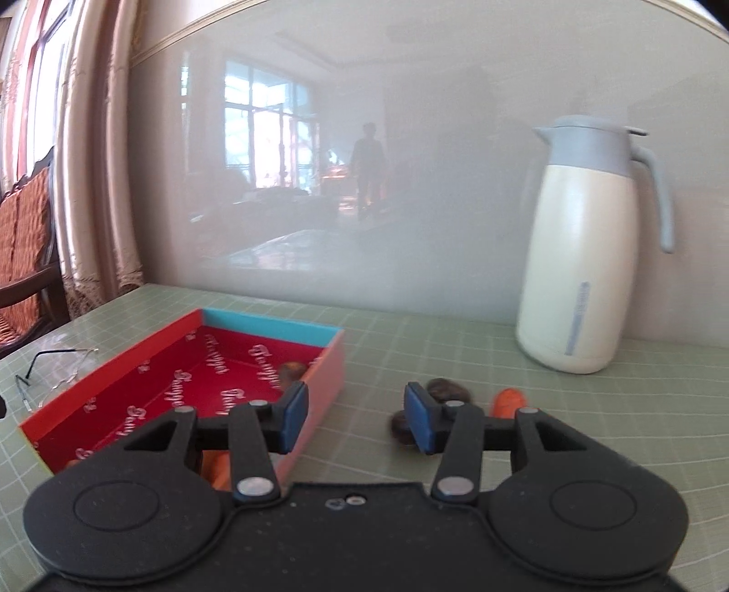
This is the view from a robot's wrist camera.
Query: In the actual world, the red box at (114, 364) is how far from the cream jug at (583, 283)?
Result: around 42.2 centimeters
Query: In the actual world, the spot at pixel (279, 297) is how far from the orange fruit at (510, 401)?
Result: around 42.1 centimeters
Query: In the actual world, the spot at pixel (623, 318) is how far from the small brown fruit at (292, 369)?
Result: around 33.8 centimeters
